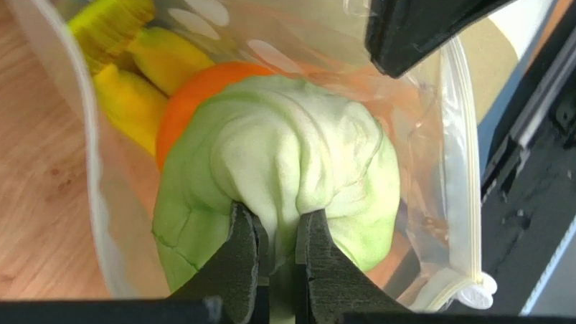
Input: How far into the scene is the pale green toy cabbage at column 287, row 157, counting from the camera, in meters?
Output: The camera is 0.123 meters from the pale green toy cabbage at column 287, row 157.
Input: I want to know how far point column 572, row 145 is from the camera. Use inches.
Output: Somewhere near 19.8 inches.
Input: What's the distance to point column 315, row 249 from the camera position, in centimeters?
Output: Approximately 10.4 centimeters.
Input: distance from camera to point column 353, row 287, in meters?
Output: That's 0.083 meters.
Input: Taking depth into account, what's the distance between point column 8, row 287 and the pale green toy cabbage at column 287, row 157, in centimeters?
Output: About 28.5 centimeters.
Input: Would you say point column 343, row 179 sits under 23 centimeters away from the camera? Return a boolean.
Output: true
